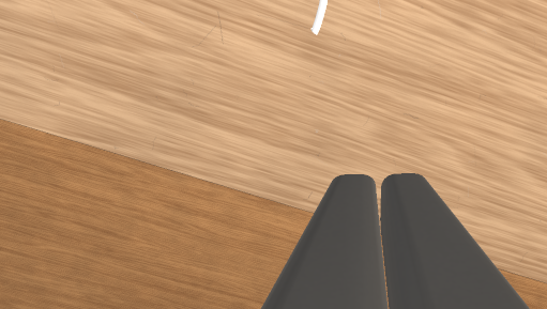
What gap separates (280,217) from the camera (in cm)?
131.6

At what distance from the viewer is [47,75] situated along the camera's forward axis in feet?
1.326

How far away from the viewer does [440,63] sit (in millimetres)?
378

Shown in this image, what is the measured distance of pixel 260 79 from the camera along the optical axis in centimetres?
39.4

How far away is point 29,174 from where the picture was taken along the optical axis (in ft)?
4.271

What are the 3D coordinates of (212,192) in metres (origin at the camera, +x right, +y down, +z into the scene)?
(-0.120, 0.076, 1.294)

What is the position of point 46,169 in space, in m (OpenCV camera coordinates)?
(-0.439, 0.028, 1.291)

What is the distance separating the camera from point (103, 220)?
1.354 metres

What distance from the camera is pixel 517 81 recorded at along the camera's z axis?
380 millimetres

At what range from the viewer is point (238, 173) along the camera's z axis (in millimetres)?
435

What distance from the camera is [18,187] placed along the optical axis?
52.03 inches

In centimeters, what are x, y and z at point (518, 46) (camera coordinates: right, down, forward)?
(14.7, -6.5, 36.7)

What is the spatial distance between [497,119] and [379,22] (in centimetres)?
10.2
